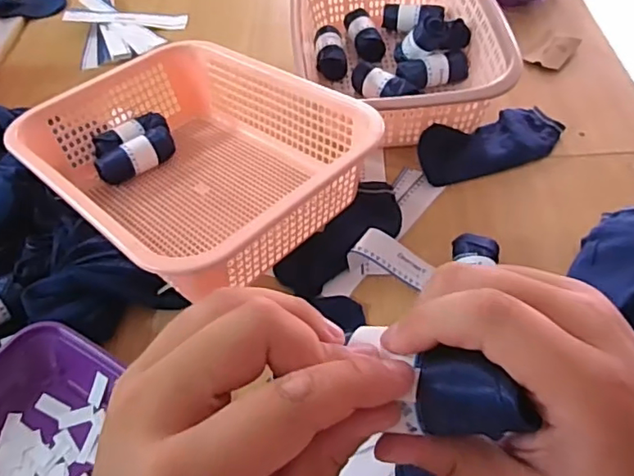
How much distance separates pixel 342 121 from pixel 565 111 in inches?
13.38

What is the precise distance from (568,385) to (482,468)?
0.174 feet

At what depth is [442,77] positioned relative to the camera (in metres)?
0.79

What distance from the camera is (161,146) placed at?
0.71 metres

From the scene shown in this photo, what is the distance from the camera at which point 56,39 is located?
0.99 metres

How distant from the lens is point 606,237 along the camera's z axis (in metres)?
0.60

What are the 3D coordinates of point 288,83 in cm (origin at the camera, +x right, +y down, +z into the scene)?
(-3.6, -19.3, 69.1)

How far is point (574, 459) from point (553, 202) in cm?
53.2

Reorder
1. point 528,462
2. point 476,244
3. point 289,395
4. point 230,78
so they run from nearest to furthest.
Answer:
point 289,395, point 528,462, point 476,244, point 230,78

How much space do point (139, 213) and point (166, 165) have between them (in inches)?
3.47

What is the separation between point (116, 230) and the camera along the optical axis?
511mm

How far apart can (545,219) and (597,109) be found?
0.709ft

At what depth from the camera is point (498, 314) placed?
0.638 ft

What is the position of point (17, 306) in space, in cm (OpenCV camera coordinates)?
(-32.2, 7.4, 59.2)

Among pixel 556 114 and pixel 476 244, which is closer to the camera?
pixel 476 244

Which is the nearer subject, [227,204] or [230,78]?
[227,204]

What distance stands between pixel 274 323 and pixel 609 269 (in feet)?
1.56

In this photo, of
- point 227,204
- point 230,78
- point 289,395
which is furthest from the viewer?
point 230,78

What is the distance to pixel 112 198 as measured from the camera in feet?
2.25

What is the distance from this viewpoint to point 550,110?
2.553 feet

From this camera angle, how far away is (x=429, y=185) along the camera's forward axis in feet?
2.31

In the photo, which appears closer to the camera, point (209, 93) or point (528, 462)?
point (528, 462)

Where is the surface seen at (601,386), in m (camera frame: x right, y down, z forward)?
(0.093, 0.048, 0.187)
